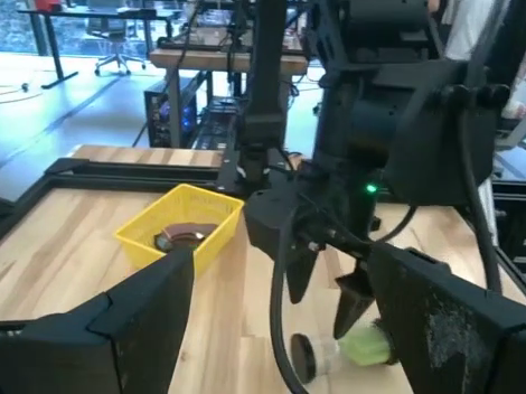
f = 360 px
(1) Looking down the gripper's axis, how far ahead of the tips is the brown block at (177, 234) in centimeters? Reply in plain English.
Solution: Close to 33.9 cm.
(2) How much left-right adjustment before the fingers are lined up with the brown block at (177, 234) in centimeters? Reply in plain English.
Solution: Looks like 11.2 cm to the left.
